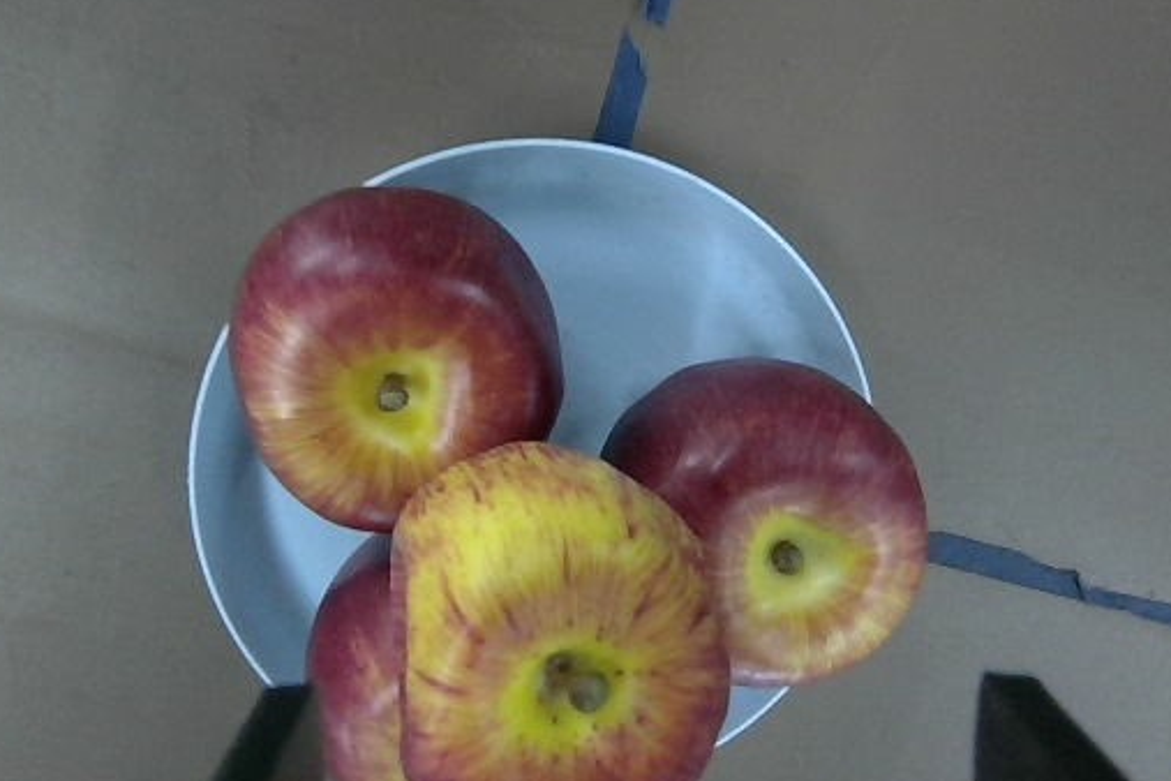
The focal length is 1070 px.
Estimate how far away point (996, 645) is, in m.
0.324
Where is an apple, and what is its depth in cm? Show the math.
Position in the image: (797, 488)
Edge pixels: (704, 364), (872, 653)
Apparent size = sqrt((872 - 704)^2 + (653 - 364)^2) = 334 px
Physical size ≈ 7.6 cm
Depth = focal length * physical size / apparent size = 1070 * 7.6 / 334 = 24.3 cm
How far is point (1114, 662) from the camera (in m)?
0.328
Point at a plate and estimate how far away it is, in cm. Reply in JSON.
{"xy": [664, 271], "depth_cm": 28.9}
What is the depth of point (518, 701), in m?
0.177
